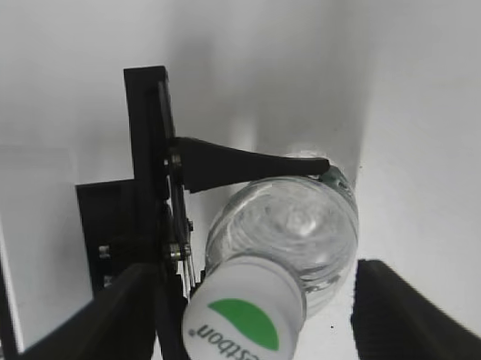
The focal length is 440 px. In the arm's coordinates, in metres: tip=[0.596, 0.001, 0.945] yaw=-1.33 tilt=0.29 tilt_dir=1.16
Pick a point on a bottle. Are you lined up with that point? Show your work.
Bottle: pixel (282, 243)
Spot straight below the gripper: (255, 295)
Offset right in the image: about -0.001 m
Offset up in the image: about -0.003 m
Image right, in the arm's axes = (cos(yaw), sin(yaw)) = (cos(-1.33), sin(-1.33)) = (0.238, -0.971)
Image up, in the arm's axes = (-sin(yaw), cos(yaw)) = (0.971, 0.238)
Move = offset right * image right + offset up * image up = -0.001 * (0.238, -0.971) + (-0.003) * (0.971, 0.238) = (-0.003, 0.000) m
Goal = tip + move = (0.596, 0.001) + (-0.003, 0.000) = (0.593, 0.001) m
Distance to move = sqrt((-0.003)^2 + 0.000^2) = 0.003 m
Lined up (within 0.02 m)? 0.003 < 0.02, so yes
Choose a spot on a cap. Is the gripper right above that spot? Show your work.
Cap: pixel (244, 317)
Spot straight below the gripper: (255, 295)
Offset right in the image: about -0.001 m
Offset up in the image: about -0.003 m
Image right, in the arm's axes = (cos(yaw), sin(yaw)) = (cos(-1.33), sin(-1.33)) = (0.238, -0.971)
Image up, in the arm's axes = (-sin(yaw), cos(yaw)) = (0.971, 0.238)
Move = offset right * image right + offset up * image up = -0.001 * (0.238, -0.971) + (-0.003) * (0.971, 0.238) = (-0.003, 0.000) m
Goal = tip + move = (0.596, 0.001) + (-0.003, 0.000) = (0.593, 0.001) m
Distance to move = sqrt((-0.003)^2 + 0.000^2) = 0.003 m
Lined up (within 0.02 m)? 0.003 < 0.02, so yes
